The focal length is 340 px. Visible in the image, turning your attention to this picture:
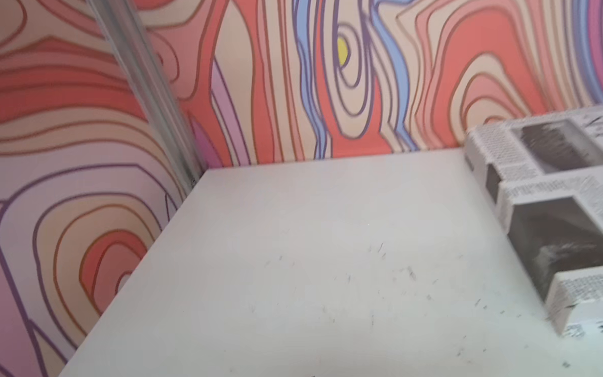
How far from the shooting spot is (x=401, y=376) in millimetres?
233

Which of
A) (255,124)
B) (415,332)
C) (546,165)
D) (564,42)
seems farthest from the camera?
(255,124)

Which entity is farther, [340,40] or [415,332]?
[340,40]

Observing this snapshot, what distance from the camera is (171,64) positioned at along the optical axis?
0.51m

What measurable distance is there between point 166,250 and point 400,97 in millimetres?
347

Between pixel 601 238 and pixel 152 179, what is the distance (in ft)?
1.71

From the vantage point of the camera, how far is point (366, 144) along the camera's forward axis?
0.51 metres

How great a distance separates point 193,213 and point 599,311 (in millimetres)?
441

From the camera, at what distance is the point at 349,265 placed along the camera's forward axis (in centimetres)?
33.0

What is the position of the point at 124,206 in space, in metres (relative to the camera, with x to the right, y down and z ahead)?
(-0.216, 0.023, 0.468)

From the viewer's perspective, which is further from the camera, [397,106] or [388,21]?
[397,106]

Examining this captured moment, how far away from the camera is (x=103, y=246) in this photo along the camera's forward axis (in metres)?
0.43

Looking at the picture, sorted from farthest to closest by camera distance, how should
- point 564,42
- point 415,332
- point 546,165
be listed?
point 564,42 → point 546,165 → point 415,332

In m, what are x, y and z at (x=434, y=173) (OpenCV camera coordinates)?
(0.171, -0.018, 0.412)

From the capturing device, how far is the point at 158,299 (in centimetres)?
36.3

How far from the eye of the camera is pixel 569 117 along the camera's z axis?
1.174 ft

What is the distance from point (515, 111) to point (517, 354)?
0.33 m

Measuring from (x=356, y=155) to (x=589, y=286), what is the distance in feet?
1.16

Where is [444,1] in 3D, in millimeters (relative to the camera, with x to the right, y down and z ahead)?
(171, -207, 394)

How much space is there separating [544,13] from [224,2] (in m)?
0.39

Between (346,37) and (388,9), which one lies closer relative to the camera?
(388,9)

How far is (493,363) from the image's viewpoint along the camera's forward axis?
0.22 metres

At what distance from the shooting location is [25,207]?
14.36 inches
